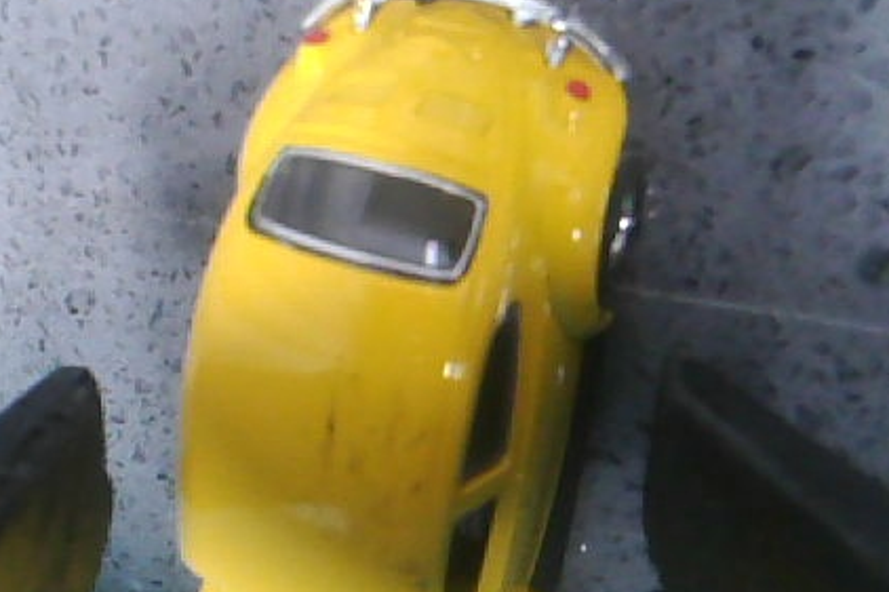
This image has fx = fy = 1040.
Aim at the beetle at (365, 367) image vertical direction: up
